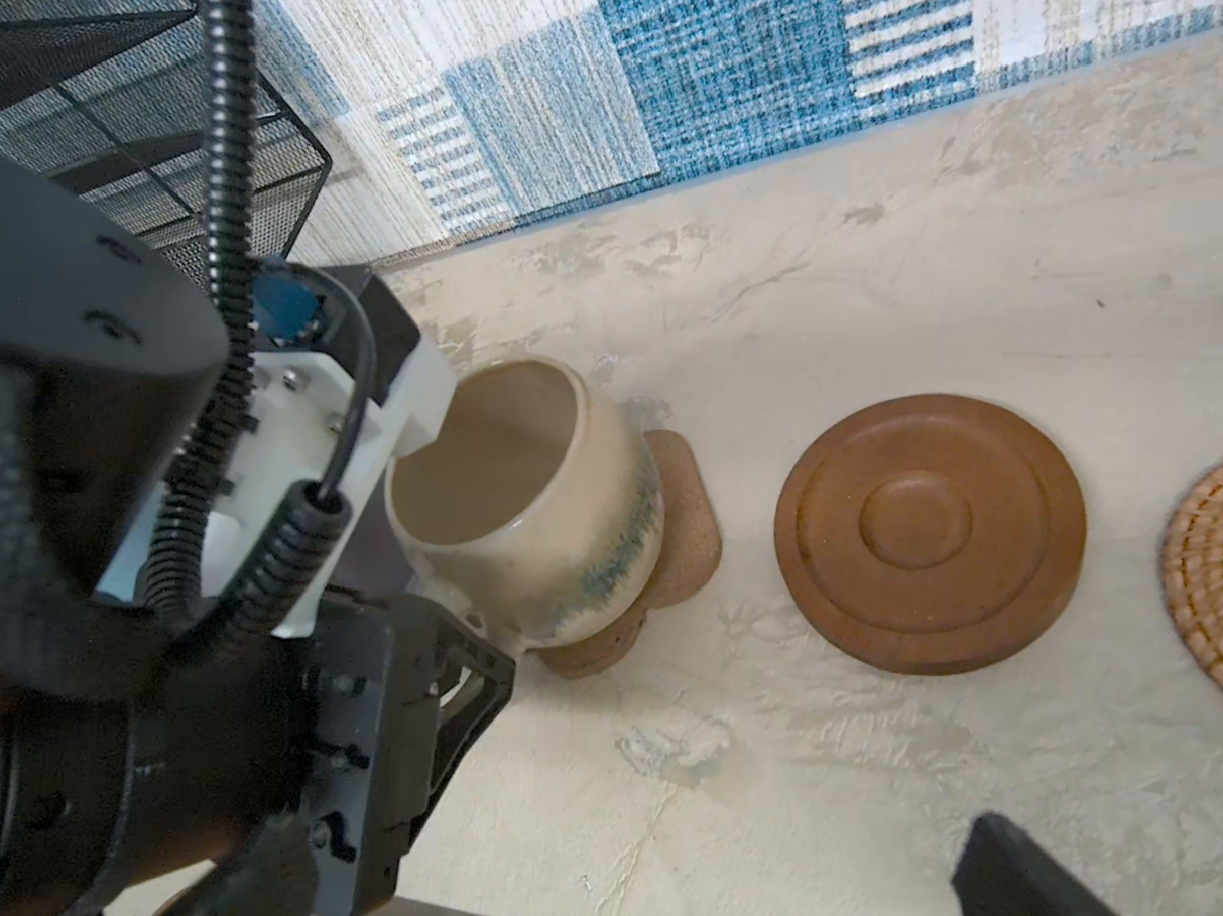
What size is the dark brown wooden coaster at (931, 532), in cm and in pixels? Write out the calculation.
Physical span ≈ 10.9 cm
Opposite edges: (930, 395), (930, 674)
Apparent span = 674 - 395 = 279 px
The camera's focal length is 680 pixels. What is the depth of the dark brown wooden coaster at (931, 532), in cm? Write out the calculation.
Distance = focal length × physical span / apparent span = 680 × 10.9 / 279 = 26.6 cm
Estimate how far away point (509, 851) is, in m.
0.265
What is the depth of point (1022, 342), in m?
0.293
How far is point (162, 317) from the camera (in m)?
0.091
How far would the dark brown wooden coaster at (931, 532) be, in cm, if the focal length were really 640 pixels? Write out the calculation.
Distance = focal length × physical span / apparent span = 640 × 10.9 / 279 = 25.0 cm
